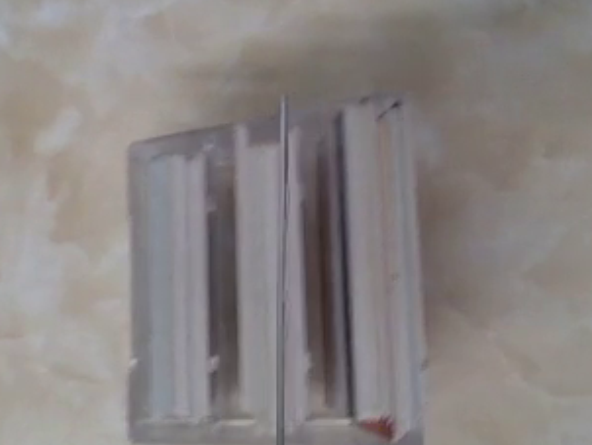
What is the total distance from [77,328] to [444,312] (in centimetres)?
15.0

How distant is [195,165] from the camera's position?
0.246 m

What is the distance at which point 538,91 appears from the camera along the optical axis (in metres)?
0.276

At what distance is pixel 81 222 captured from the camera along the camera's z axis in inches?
12.75

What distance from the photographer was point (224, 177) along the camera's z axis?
240mm

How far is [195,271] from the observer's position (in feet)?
0.775

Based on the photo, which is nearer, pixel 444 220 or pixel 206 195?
pixel 206 195

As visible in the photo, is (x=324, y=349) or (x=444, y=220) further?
(x=444, y=220)

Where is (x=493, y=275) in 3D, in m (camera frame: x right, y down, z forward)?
(0.069, 0.019, 0.272)

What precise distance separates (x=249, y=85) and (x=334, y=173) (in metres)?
0.106

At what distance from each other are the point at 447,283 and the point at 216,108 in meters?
0.116

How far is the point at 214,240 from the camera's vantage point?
237mm

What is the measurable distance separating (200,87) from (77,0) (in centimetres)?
7.7

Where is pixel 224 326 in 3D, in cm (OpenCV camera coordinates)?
(-2.1, 3.1, 22.9)

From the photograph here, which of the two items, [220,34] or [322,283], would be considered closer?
[322,283]

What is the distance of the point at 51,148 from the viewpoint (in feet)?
1.094

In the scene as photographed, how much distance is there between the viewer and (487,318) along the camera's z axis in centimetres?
27.0

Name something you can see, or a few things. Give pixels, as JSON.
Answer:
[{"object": "clear slotted rack", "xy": [169, 279]}]
